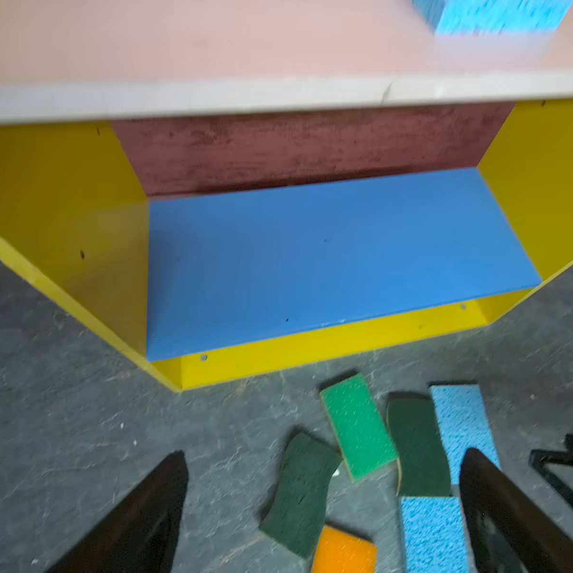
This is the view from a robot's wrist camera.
Counting items across the picture from one side, which side, left or right, should you count from for the orange sponge located at column 347, row 554 to be counted before the light blue sponge located at column 465, row 428? Left.
For someone facing the camera, would it be right to tell them the orange sponge located at column 347, row 554 is on their left compared to the light blue sponge located at column 465, row 428? No.
Rejecting the object shown lower in the frame, which of the orange sponge located at column 347, row 554 or the light blue sponge located at column 465, row 428 would be chosen? The light blue sponge.
